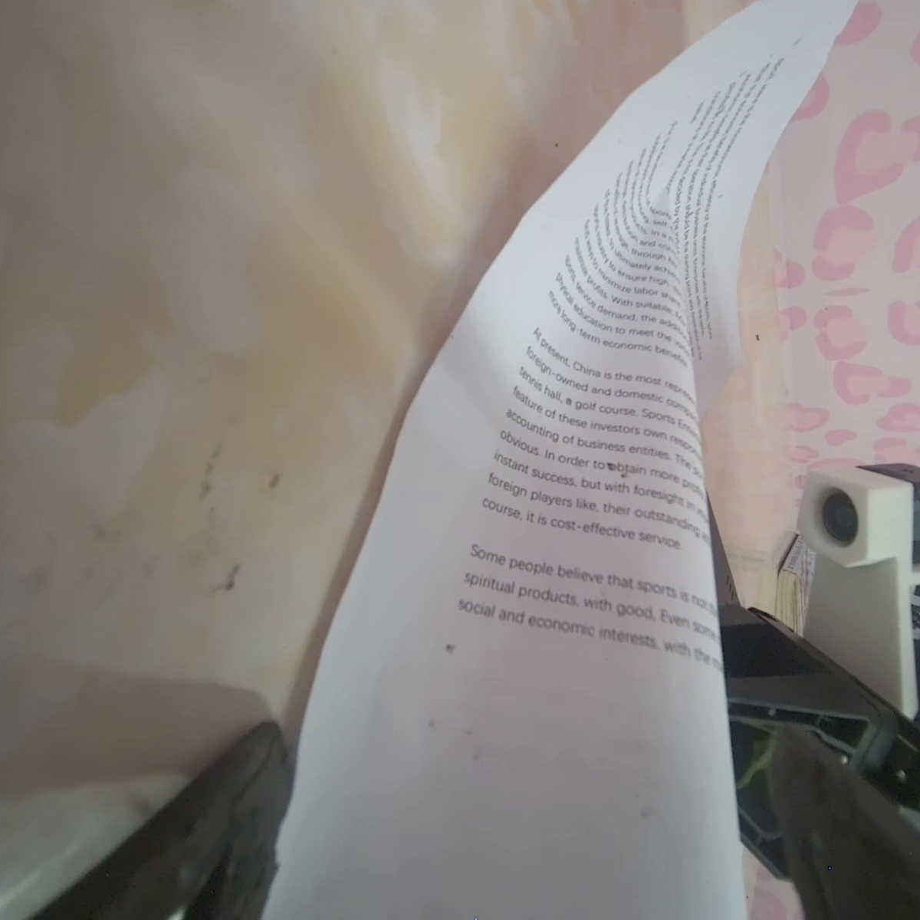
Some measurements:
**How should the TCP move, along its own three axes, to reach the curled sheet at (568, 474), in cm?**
1.4 cm right, 2.1 cm up, 6.4 cm forward.

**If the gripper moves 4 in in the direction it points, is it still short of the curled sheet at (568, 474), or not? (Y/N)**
N.

